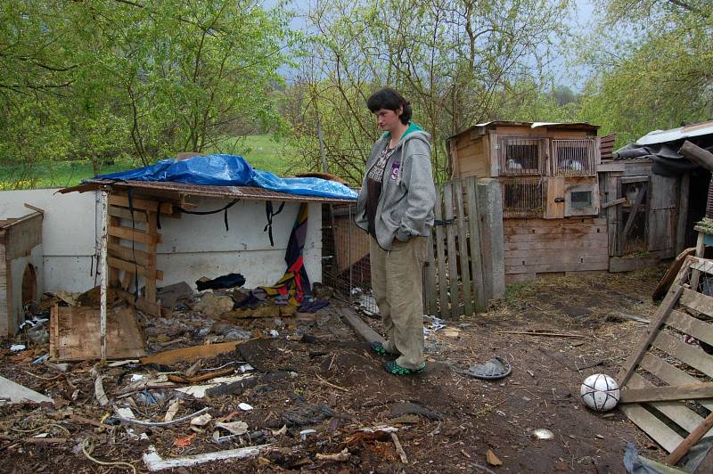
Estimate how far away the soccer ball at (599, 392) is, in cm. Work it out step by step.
Edge pixels: (579, 392), (620, 392)
Actual span ≈ 29.2 cm
Span in the image = 620 − 579 = 41 px
Focal length ≈ 510 px
Distance = focal length × actual span ÷ span in the image = 510 × 29.2 ÷ 41 = 363.2 cm
